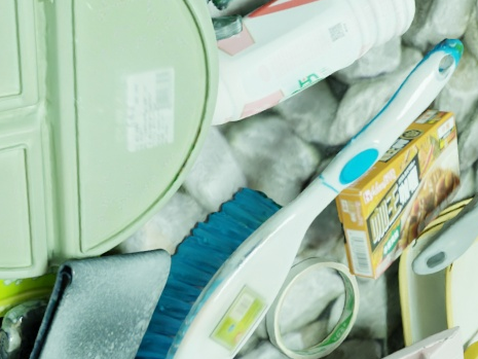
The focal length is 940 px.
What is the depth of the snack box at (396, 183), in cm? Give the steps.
Endpoints: (345, 246), (457, 134)
True size ≈ 12.5 cm
Size in pixels = √((457 − 345)² + (246 − 134)²) = 158 px
Depth = focal length × true size ÷ size in pixels = 940 × 12.5 ÷ 158 = 74.4 cm
